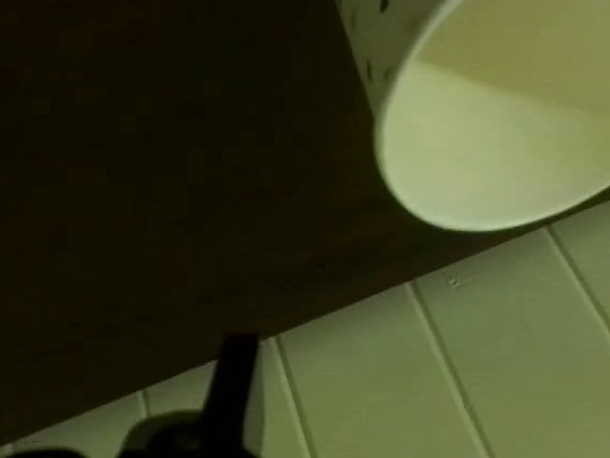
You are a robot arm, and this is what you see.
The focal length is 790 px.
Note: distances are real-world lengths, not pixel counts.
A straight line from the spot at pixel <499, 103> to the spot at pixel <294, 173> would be 122 millimetres long.
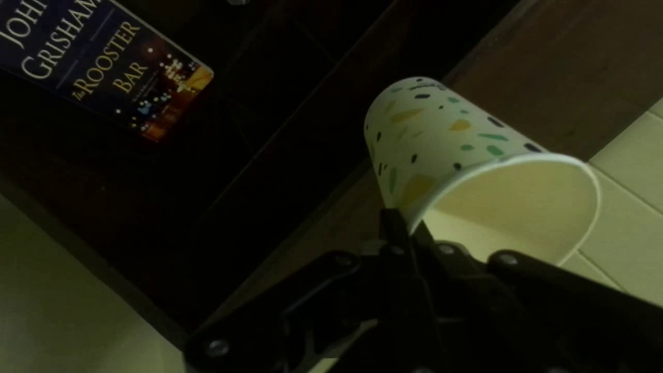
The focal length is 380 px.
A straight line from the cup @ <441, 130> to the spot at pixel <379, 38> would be 200 millimetres long.
